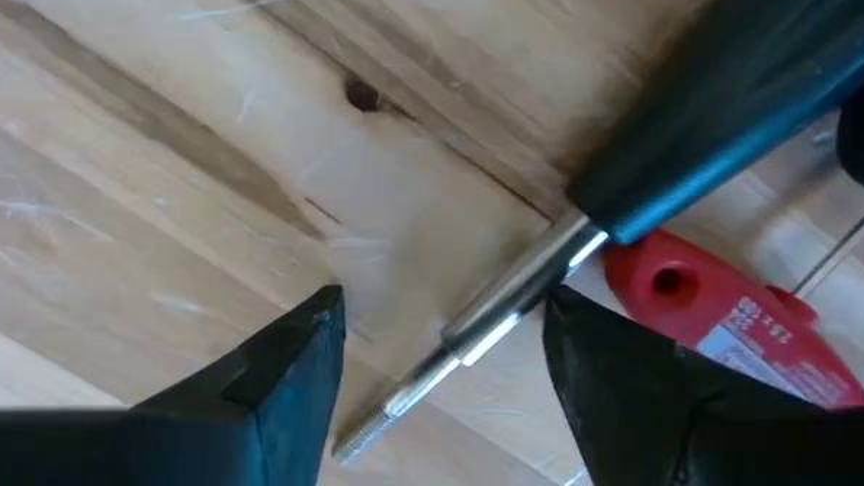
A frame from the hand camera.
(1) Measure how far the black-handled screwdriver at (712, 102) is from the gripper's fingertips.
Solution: 6.6 cm.
